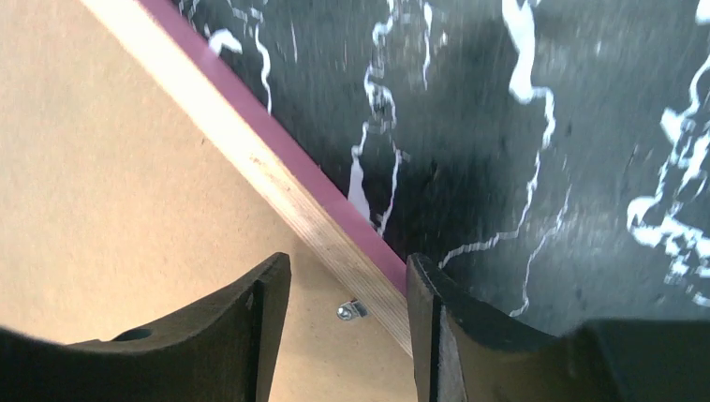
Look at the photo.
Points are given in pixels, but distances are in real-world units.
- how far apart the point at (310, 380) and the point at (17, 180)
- ~16.9 cm.
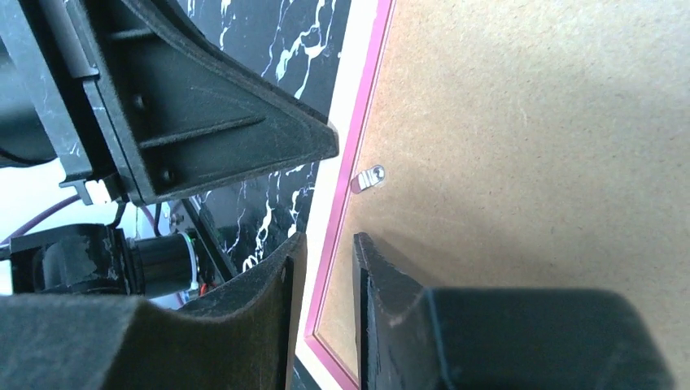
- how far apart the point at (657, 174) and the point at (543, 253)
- ~3.6 cm.
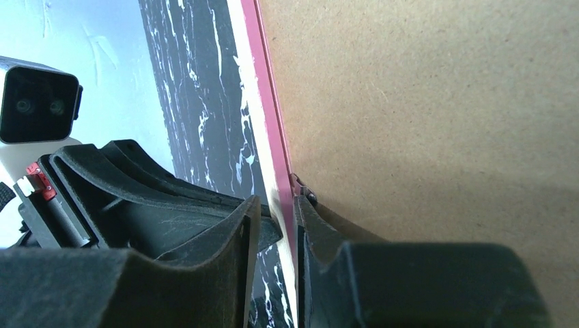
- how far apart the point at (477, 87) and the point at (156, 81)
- ~54.1 cm.
